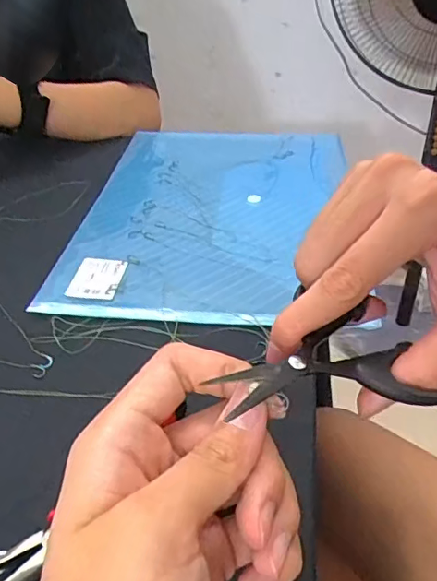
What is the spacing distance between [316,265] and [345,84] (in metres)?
1.501

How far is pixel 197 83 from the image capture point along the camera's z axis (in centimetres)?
165.8

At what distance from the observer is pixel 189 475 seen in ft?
0.532

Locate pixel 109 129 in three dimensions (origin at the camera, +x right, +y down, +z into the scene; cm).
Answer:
(-13.1, -19.3, 62.5)

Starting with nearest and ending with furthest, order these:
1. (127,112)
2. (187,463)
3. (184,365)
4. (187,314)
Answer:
(187,463) → (184,365) → (187,314) → (127,112)

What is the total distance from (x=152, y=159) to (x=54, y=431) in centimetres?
35.2

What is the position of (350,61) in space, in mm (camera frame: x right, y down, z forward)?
(361, -628, 1435)

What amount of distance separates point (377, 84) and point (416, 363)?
1271 mm

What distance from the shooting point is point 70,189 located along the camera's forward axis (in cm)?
52.8

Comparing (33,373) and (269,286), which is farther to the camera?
(269,286)

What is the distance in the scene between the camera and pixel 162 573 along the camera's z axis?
0.445ft

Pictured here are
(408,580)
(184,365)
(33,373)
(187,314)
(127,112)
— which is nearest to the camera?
(184,365)

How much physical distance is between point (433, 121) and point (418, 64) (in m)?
0.159

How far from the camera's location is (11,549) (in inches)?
8.98

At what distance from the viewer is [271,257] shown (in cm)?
40.4

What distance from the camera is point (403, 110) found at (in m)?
1.310

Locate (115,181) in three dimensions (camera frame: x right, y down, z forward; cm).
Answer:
(-10.1, -10.7, 51.0)

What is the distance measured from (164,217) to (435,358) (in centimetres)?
29.9

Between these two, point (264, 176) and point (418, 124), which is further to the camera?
point (418, 124)

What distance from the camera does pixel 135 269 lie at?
0.399 m

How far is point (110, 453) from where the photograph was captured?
16.7 centimetres

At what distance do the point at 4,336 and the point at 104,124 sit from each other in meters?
0.363

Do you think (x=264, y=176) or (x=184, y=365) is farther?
(x=264, y=176)
